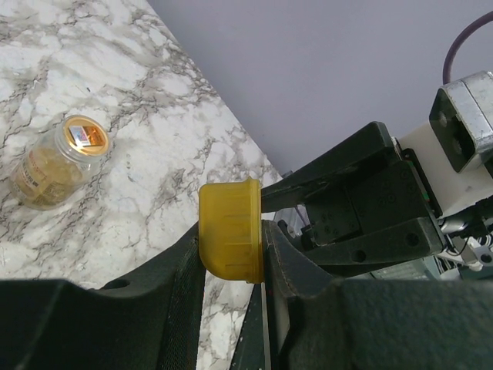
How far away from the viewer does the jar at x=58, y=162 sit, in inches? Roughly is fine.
About 9 in.

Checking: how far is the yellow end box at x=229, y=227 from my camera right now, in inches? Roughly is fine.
It's 4 in away.

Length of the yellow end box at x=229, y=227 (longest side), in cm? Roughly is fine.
I'd put the yellow end box at x=229, y=227 at 4 cm.

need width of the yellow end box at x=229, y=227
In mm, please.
Probably around 24 mm.

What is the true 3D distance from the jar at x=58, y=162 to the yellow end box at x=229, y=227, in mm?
Best guess: 196 mm.

